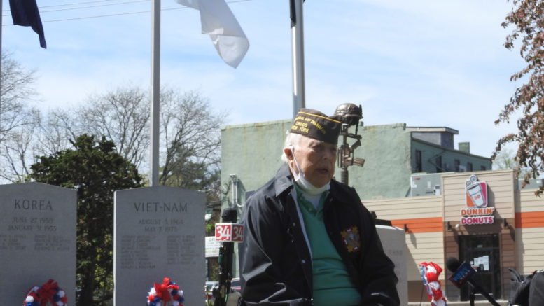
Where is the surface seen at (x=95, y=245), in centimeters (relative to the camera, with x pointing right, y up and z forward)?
(-385, -202, 1972)

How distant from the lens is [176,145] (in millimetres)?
55062

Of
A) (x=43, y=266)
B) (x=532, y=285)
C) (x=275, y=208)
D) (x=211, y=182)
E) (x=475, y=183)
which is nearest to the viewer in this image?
(x=275, y=208)

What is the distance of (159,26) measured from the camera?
651 inches

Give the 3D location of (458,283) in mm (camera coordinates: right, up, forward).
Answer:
(1610, -1126, 7812)

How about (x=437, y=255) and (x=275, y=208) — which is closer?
(x=275, y=208)

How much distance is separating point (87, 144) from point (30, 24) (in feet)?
17.2

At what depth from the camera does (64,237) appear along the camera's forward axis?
45.4 ft

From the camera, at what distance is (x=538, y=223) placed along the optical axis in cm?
3984

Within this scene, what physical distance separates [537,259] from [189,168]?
2323 cm

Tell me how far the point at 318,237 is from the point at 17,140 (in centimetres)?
4521

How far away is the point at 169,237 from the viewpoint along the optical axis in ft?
49.0

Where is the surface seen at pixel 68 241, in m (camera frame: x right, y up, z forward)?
(-3.12, -1.37, 13.90)

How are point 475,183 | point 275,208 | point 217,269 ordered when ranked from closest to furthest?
point 275,208 → point 475,183 → point 217,269

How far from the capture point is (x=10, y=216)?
42.8ft

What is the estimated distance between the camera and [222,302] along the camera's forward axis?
18156 millimetres

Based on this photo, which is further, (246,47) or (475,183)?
(475,183)

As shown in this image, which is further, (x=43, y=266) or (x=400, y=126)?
(x=400, y=126)

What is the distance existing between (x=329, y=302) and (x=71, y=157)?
16.2 m

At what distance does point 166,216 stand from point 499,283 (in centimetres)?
2757

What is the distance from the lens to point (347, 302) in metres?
4.43

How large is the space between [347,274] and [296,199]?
17.8 inches

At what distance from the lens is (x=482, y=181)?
41.5 metres
